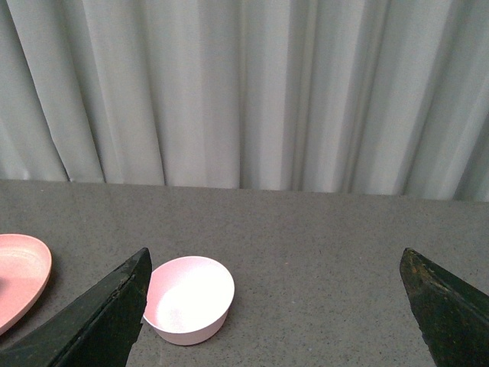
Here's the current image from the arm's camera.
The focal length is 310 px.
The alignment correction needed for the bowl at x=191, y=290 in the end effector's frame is 8.7 centimetres left and 28.4 centimetres down.
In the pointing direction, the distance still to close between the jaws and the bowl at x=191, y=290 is 23.3 centimetres.
